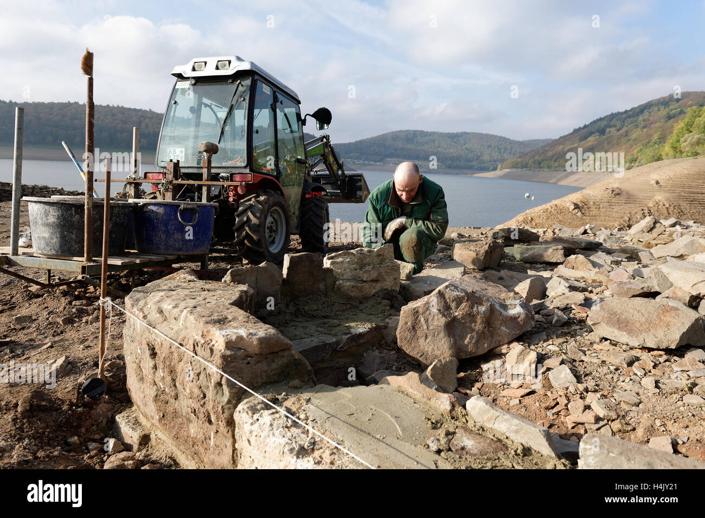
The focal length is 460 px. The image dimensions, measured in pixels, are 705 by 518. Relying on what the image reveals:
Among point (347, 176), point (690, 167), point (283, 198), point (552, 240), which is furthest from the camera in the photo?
point (690, 167)

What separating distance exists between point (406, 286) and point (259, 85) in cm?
344

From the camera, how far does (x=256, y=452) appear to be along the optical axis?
79.4 inches

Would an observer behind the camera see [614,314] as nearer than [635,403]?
No

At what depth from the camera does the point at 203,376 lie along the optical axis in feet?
7.61

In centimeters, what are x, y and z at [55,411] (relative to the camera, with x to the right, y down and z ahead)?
(-182, 93, 279)

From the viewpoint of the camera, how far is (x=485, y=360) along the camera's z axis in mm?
3271

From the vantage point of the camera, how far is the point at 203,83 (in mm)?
6012

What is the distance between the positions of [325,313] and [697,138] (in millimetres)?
27899

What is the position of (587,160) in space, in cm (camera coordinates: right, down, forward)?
(530, -222, 1028)

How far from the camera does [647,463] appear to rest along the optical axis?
1.71 m

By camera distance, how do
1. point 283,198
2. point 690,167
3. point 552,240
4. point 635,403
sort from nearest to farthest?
point 635,403, point 283,198, point 552,240, point 690,167

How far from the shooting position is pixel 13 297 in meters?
4.91

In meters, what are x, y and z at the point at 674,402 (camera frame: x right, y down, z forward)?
(1.78, 0.79, 2.52)

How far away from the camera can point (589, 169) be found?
473 inches

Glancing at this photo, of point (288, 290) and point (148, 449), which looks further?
point (288, 290)

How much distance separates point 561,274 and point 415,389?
3793 mm

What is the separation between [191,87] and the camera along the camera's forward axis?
19.8 feet

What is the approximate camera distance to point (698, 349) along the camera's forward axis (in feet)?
9.89

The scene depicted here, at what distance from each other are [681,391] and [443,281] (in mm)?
2200

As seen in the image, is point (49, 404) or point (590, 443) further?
point (49, 404)

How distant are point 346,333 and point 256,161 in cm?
331

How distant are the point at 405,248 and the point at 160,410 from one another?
3312mm
